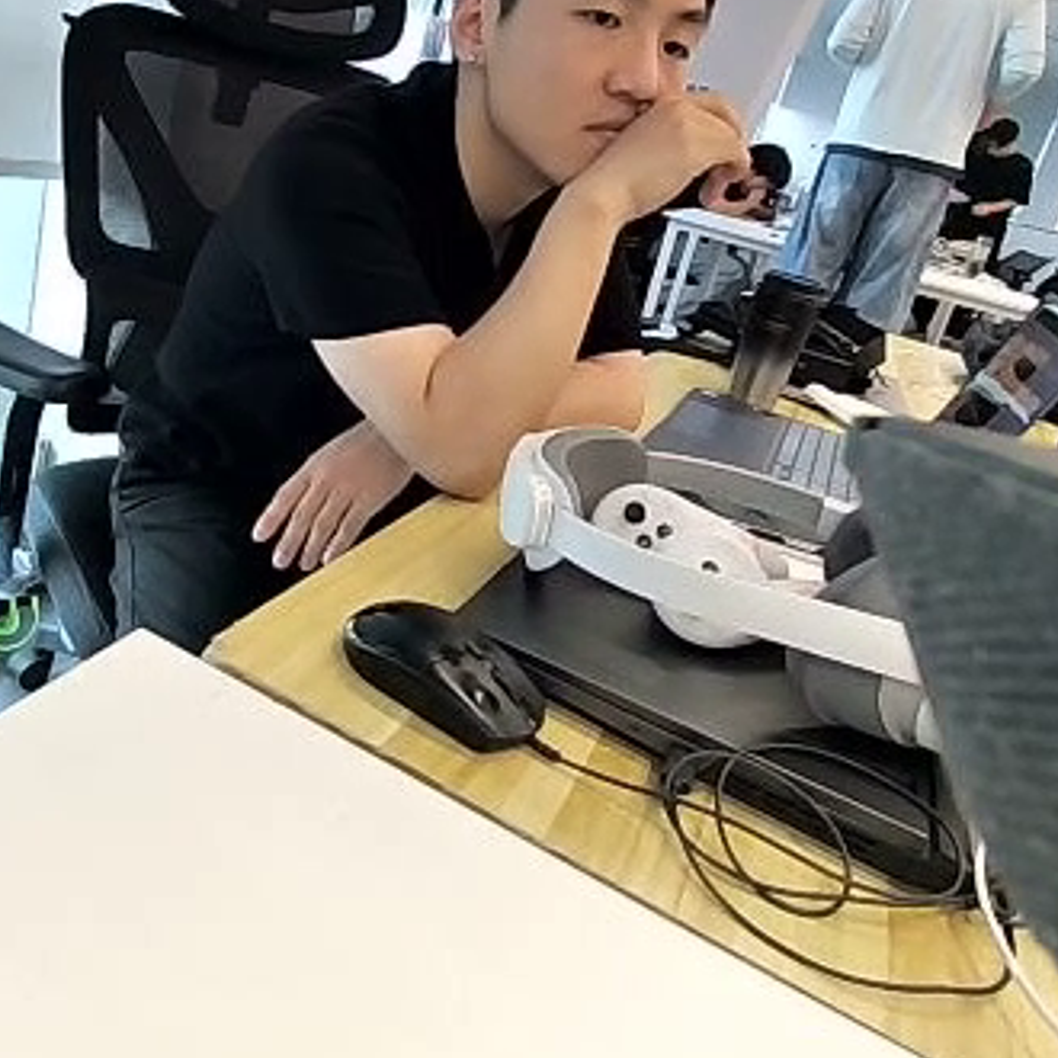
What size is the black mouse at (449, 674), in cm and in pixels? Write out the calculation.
True span ≈ 10.5 cm
Endpoints: (357, 613), (536, 732)
Apparent span = √((536 - 357)² + (732 - 613)²) = 215 px
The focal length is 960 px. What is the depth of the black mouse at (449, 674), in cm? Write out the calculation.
Depth = focal length · true span / apparent span = 960 · 10.5 / 215 = 46.9 cm
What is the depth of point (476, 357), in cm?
69.3
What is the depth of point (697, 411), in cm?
111.3
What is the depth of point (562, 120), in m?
0.722
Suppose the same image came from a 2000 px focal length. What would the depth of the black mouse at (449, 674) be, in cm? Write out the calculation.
Depth = focal length · true span / apparent span = 2000 · 10.5 / 215 = 97.7 cm
